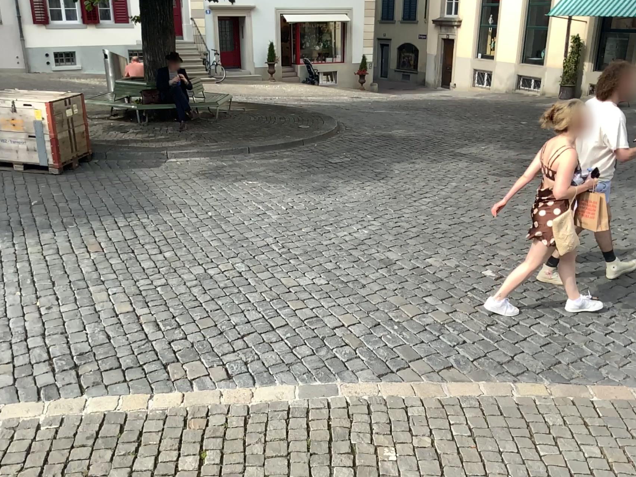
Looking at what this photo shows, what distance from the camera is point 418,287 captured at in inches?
197

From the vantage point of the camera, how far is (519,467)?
3.03 metres

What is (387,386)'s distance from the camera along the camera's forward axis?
375 cm

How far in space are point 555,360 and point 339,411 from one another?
1.60m

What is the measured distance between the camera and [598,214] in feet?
14.0

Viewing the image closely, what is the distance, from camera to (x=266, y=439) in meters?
3.23

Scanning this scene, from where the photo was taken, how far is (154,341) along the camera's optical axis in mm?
4147

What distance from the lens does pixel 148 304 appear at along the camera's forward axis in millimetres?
4611

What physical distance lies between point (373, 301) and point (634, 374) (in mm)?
1883

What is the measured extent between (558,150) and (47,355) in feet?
12.3

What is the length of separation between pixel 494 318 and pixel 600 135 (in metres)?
1.63

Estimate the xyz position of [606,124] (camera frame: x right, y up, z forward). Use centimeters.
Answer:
(222, 87, 459)

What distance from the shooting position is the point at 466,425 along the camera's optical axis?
3.37 meters

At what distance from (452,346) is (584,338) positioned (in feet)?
3.20

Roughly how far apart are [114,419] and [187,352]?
2.51ft

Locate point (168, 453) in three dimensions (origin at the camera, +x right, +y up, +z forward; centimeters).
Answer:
(-78, -112, 310)

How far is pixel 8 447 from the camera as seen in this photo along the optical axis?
10.2 ft

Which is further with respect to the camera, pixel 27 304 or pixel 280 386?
pixel 27 304

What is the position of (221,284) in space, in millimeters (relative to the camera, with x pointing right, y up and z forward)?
(-798, -384, 4944)
